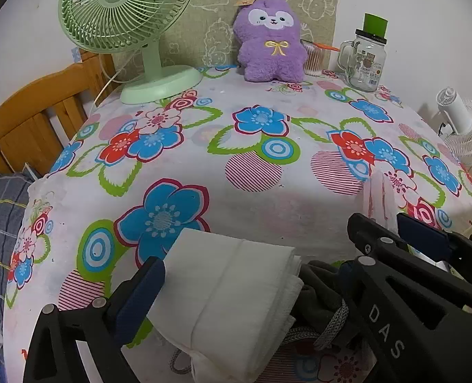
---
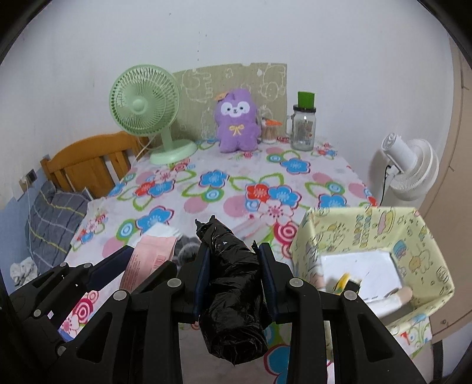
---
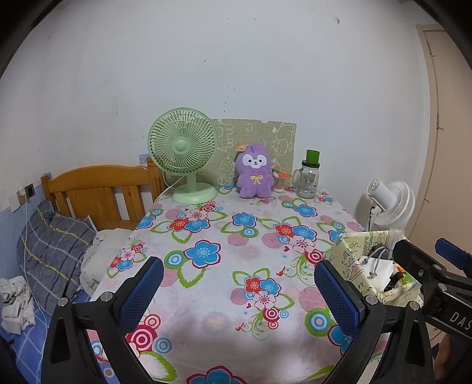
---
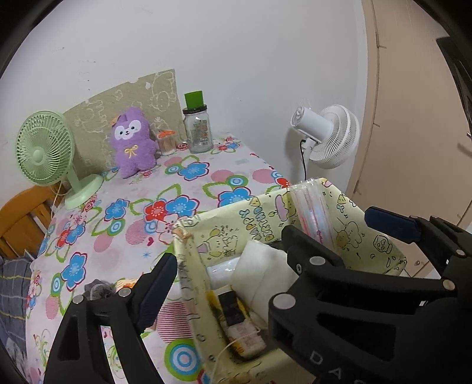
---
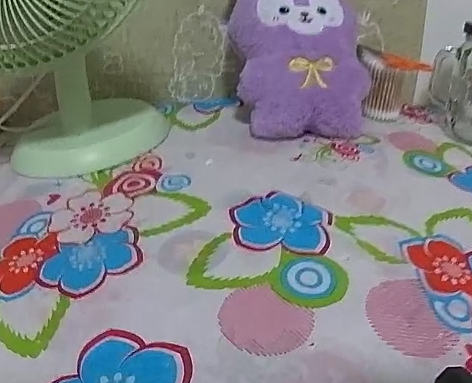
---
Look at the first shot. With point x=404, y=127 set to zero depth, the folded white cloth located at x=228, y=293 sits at -18 centimetres.
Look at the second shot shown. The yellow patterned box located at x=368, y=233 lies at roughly 20 centimetres from the camera.
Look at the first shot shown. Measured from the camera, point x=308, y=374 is 9 centimetres away.
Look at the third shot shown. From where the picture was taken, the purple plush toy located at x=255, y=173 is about 65 centimetres away.
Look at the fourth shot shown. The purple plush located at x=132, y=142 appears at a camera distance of 44 centimetres.
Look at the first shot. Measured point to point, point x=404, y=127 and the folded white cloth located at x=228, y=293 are 38 centimetres apart.
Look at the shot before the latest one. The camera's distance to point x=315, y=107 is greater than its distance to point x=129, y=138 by 30 centimetres.
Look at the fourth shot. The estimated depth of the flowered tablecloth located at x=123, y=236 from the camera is 30 centimetres.
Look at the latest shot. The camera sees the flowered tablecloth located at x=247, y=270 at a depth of 28 centimetres.
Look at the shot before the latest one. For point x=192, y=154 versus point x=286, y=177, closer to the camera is point x=192, y=154.
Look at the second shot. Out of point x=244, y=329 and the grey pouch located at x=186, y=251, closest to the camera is point x=244, y=329.
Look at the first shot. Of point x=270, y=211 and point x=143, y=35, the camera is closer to point x=270, y=211.
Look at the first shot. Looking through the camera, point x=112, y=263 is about 14 centimetres away.
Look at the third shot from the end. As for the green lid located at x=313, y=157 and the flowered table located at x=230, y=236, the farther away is the green lid.
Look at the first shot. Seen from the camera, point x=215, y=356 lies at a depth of 7 centimetres.
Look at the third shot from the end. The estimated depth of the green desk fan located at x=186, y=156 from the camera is 50 centimetres.
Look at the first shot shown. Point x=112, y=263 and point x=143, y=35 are 30 centimetres apart.
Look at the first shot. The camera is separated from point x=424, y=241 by 9 centimetres.
